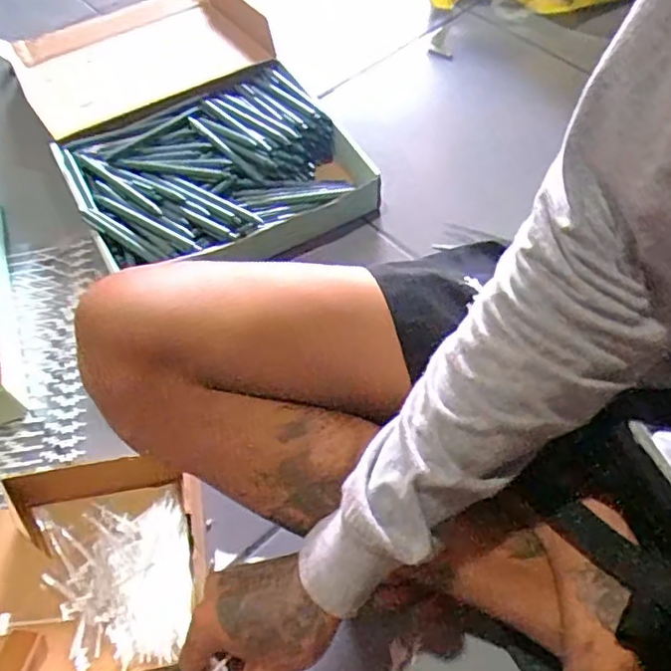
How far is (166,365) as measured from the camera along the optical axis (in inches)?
15.89

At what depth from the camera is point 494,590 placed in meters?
0.415

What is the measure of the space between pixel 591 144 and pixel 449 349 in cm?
13.4

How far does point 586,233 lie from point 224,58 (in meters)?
0.920

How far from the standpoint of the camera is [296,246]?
0.667m

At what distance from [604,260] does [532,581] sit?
22.0cm

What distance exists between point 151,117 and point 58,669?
22.27 inches

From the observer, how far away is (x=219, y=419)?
0.401m

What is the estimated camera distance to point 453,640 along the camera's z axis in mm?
475

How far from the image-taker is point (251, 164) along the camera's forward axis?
700 mm

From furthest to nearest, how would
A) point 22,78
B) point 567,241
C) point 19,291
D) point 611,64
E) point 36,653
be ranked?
point 22,78 > point 19,291 > point 36,653 > point 567,241 > point 611,64

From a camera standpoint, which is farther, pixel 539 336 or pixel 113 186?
pixel 113 186

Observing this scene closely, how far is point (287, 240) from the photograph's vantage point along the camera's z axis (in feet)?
2.165

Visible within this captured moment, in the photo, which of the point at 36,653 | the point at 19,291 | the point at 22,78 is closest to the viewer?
the point at 36,653

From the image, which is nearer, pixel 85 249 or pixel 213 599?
pixel 213 599

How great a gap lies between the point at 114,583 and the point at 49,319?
0.933ft

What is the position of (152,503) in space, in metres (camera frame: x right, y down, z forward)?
(-0.157, 0.144, 0.531)

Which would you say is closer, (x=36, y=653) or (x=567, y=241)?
(x=567, y=241)

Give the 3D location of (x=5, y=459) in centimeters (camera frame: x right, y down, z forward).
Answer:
(-30.0, 11.3, 56.2)

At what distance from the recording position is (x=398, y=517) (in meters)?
0.356

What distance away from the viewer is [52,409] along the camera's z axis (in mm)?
590

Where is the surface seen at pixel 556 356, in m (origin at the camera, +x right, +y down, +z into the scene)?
(0.118, 0.011, 0.331)

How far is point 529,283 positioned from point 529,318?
0.73 inches
